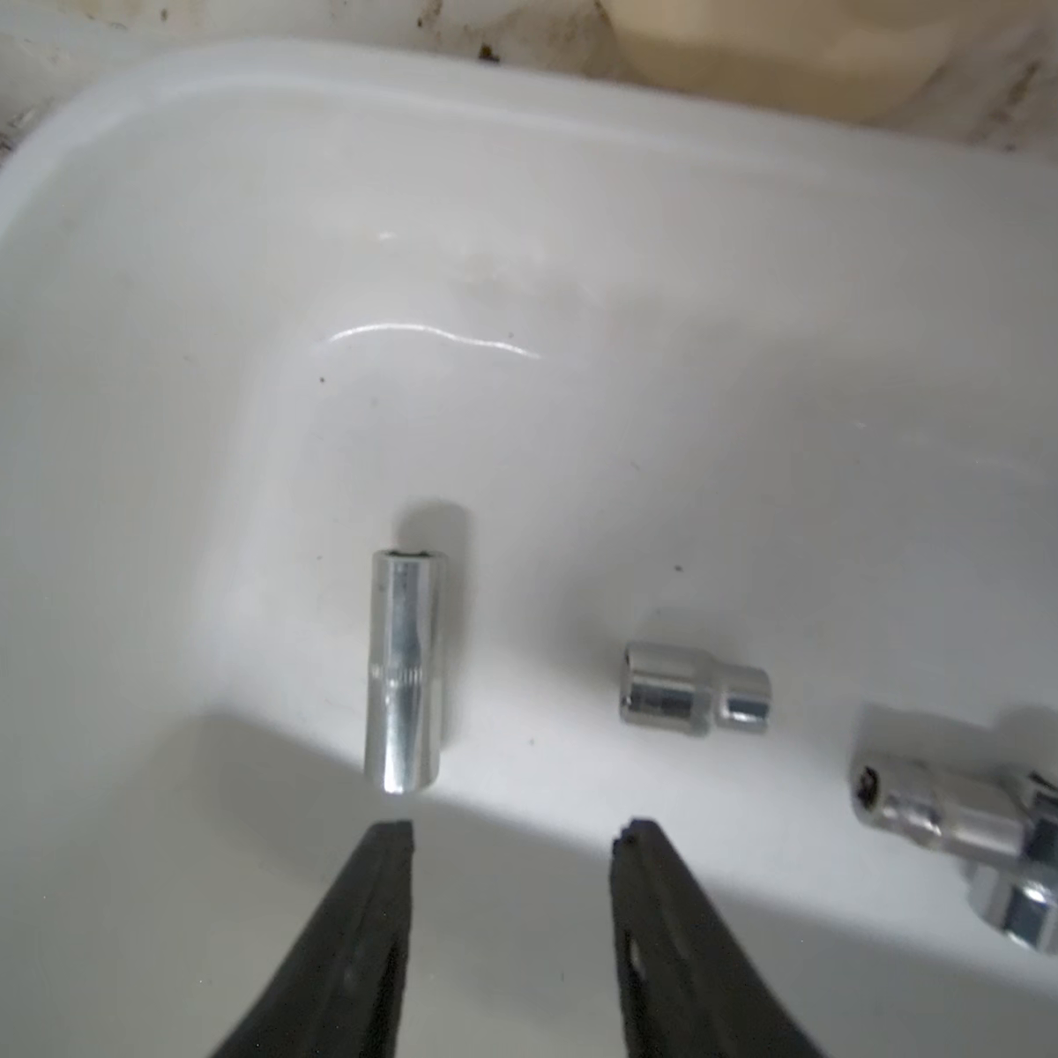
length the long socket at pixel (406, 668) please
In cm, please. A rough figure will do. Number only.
5
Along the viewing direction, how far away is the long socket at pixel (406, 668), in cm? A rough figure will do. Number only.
14
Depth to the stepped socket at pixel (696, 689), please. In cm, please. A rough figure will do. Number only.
12
